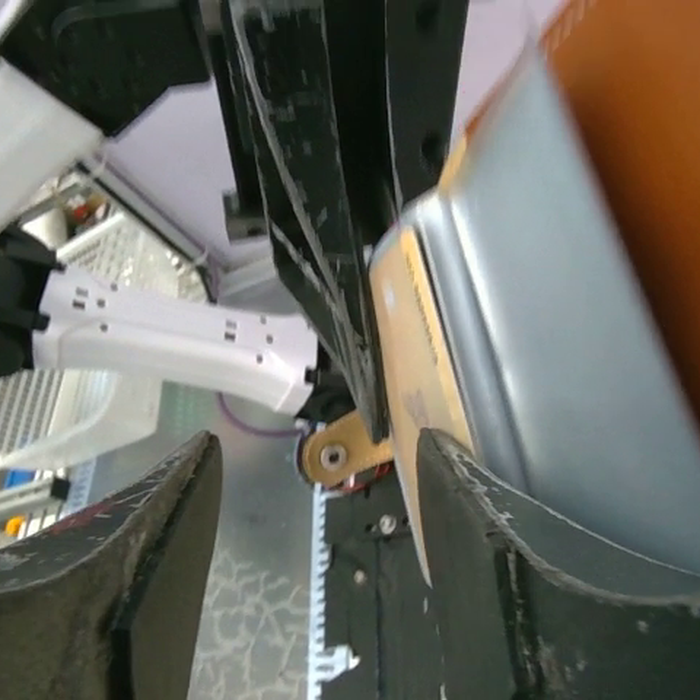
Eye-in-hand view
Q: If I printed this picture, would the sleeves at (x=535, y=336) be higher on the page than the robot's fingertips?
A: Yes.
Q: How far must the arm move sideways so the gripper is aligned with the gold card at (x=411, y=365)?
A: 0.9 inches to the right.
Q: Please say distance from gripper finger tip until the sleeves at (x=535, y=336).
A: 2.3 inches.
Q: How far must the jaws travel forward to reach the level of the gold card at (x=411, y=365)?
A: 0.7 inches.
